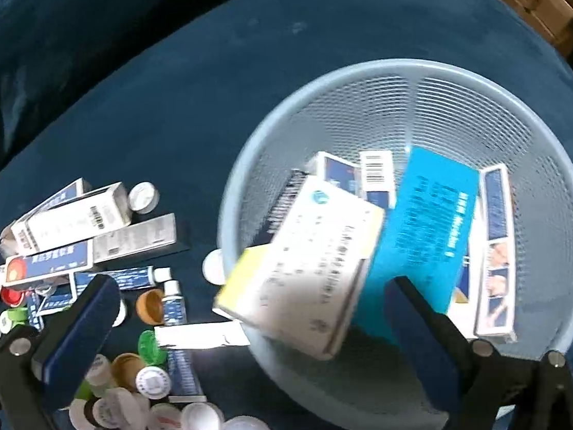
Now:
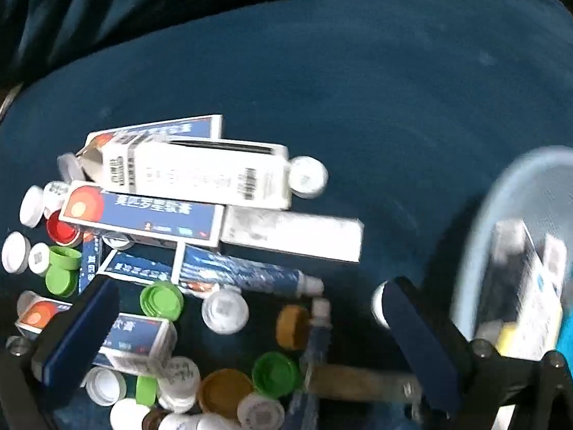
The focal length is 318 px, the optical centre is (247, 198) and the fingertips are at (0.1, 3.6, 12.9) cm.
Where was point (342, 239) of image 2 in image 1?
[163, 231]
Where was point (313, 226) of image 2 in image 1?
[143, 230]
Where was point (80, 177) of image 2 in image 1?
[11, 254]
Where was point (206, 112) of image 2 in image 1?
[73, 180]
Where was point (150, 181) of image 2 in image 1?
[44, 239]
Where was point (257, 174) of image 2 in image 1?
[98, 208]
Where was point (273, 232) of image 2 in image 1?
[121, 245]
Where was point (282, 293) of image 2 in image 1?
[140, 285]
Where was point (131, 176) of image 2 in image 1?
[33, 240]
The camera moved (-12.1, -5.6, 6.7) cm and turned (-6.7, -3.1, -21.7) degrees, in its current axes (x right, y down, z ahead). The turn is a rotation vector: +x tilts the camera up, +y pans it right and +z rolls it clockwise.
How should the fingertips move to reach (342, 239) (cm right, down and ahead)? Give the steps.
Match in image 1: (163, 231)
Lens distortion: small
Corrected for the turn = (163, 231) rotated by (6.7, 3.1, 21.7) degrees = (182, 165)
Disparity in x = 182 - 342 = -160 px
Pixels from centre = 182 - 247 = -65 px
Depth = (focal length × move right - pixels from centre × move ahead) / disparity = (318 × (-12.1) - (-65) × 6.7) / (-160) = (-3847.8 - (-435.5)) / (-160) = -3412.3 / (-160) = 21.3 cm
Right of the camera ≈ 6.6 cm
Down from the camera ≈ 2.9 cm
Offset = (right, down, depth) - fingertips = (6.6, 2.9, 21.3) - (0.1, 3.6, 12.9) = (6.5, -0.7, 8.4) cm
Between the fingers? no
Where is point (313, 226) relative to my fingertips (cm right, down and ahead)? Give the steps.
Match in image 1: (143, 230)
Lens distortion: small
Corrected for the turn = (143, 230) rotated by (6.7, 3.1, 21.7) degrees = (164, 156)
Disparity in x = 164 - 313 = -149 px
Pixels from centre = 164 - 247 = -83 px
Depth = (focal length × move right - pixels from centre × move ahead) / disparity = (318 × (-12.1) - (-83) × 6.7) / (-149) = (-3847.8 - (-556.1)) / (-149) = -3291.7 / (-149) = 22.1 cm
Right of the camera = (x - centre x) × depth / focal length = (313 - 247) × 22.1 / 318 = 4.6 cm
Down from the camera = (y - centre y) × depth / focal length = (226 - 198) × 22.1 / 318 = 1.9 cm
Offset = (right, down, depth) - fingertips = (4.6, 1.9, 22.1) - (0.1, 3.6, 12.9) = (4.5, -1.7, 9.2) cm
Between the fingers? no
